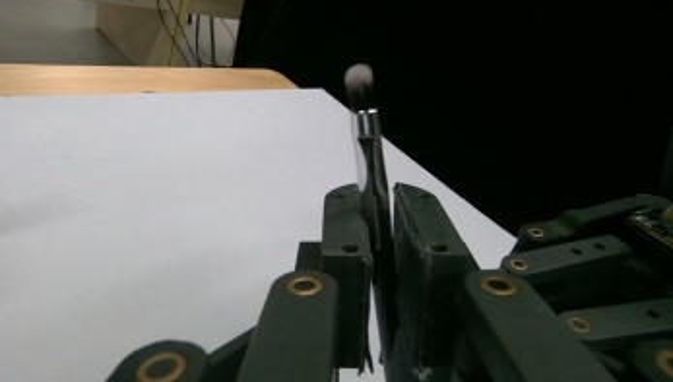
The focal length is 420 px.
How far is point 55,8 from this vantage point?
189.3 centimetres

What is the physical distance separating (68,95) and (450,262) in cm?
42.1

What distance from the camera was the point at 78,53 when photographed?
1662mm

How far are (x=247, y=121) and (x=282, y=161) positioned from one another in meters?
0.076

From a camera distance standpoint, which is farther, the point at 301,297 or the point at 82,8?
the point at 82,8

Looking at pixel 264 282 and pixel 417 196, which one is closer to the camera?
pixel 417 196

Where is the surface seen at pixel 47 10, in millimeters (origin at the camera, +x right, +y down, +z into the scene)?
(-1271, -793, 1837)

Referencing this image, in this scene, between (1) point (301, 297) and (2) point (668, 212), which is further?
(2) point (668, 212)

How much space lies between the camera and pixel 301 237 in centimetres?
35.4

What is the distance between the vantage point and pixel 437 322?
0.078 m

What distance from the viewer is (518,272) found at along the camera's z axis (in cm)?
12.7

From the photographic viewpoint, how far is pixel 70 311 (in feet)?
0.755

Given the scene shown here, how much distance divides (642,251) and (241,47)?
1.561 meters

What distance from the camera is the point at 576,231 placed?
14.5 cm

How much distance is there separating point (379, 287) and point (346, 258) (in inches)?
0.83

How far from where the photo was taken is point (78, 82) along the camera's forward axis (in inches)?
17.51

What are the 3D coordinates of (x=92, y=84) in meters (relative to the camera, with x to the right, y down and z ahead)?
(-0.264, -0.115, 0.452)
